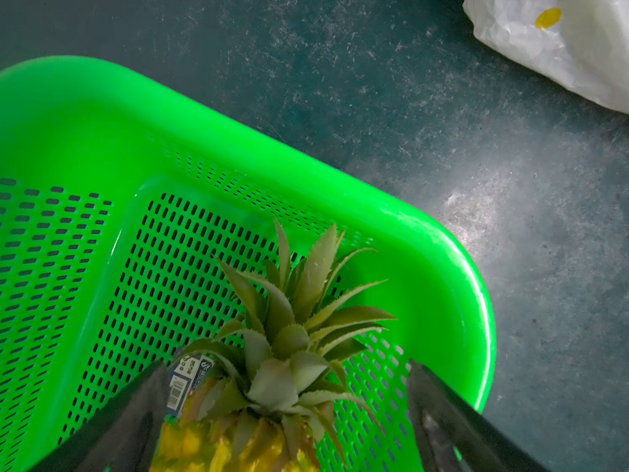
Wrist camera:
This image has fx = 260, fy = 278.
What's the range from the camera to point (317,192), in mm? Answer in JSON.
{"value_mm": 111}
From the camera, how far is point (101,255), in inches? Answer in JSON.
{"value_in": 7.3}
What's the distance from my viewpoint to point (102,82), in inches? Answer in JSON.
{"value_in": 3.9}
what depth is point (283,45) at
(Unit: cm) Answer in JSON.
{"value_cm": 19.6}
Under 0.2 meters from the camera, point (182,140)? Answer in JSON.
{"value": true}
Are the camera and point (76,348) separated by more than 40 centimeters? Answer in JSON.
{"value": false}
